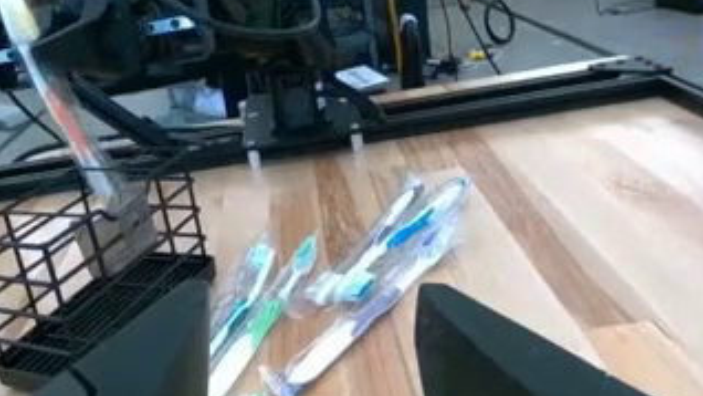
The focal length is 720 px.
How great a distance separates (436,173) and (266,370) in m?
0.304

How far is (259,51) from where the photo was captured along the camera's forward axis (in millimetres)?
680

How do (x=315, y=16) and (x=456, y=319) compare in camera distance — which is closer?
(x=456, y=319)

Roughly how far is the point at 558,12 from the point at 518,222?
4.767 meters

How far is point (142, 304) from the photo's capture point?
46.1 cm

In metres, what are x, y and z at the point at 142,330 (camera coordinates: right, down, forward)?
(-0.025, 0.016, 0.083)

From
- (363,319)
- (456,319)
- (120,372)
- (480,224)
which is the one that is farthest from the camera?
(480,224)

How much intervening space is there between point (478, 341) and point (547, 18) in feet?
16.636

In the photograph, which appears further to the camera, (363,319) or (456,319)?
(363,319)

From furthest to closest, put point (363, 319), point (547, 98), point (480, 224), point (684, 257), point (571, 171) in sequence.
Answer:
point (547, 98), point (571, 171), point (480, 224), point (684, 257), point (363, 319)

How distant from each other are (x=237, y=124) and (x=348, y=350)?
47.3 centimetres

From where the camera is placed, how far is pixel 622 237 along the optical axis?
51.1 cm

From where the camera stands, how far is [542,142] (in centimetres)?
70.2

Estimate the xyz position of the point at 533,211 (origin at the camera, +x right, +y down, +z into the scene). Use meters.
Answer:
(0.134, 0.010, 0.567)

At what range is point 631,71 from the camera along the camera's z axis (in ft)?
2.628

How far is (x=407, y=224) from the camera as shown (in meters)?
0.546

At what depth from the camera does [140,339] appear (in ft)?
0.266

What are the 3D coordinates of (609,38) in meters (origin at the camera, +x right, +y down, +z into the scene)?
(1.502, -0.947, 4.505)

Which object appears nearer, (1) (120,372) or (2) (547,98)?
(1) (120,372)

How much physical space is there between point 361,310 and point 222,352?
0.294 ft

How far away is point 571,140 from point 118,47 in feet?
1.380

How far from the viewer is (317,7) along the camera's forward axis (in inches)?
27.66

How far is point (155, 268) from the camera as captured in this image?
51.7 centimetres
